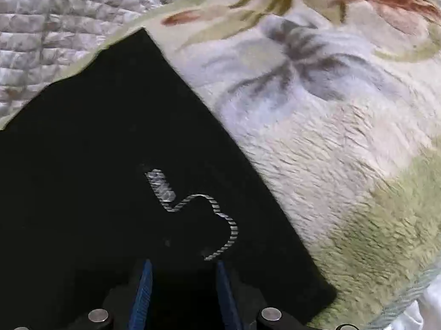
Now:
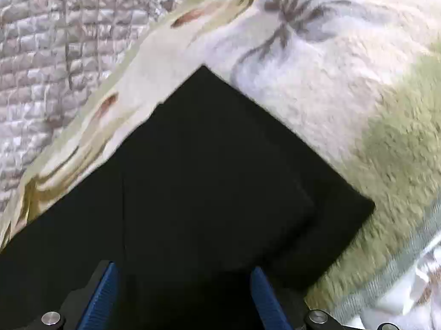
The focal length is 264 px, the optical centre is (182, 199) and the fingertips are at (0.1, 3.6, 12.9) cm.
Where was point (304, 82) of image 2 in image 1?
[296, 143]
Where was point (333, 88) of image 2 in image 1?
[326, 161]
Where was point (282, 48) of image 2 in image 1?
[280, 91]
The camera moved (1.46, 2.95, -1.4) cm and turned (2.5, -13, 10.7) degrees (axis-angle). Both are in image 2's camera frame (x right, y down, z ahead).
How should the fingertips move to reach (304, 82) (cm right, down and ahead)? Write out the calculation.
Same point in image 1: (296, 143)
Lens distortion: too large to triangulate
Depth by eye ≈ 13.6 cm
Right of the camera ≈ 7.4 cm
Down from the camera ≈ -7.1 cm
From the fingertips = (right, down, depth) − fingertips = (7.4, -7.1, 13.6) − (0.1, 3.6, 12.9) = (7.3, -10.7, 0.7) cm
Between the fingers? no
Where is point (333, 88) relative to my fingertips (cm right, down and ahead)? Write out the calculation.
Same point in image 1: (326, 161)
Lens distortion: too large to triangulate
Depth by eye ≈ 11.9 cm
Right of the camera ≈ 8.3 cm
Down from the camera ≈ -6.1 cm
From the fingertips = (right, down, depth) − fingertips = (8.3, -6.1, 11.9) − (0.1, 3.6, 12.9) = (8.2, -9.7, -1.0) cm
Between the fingers? no
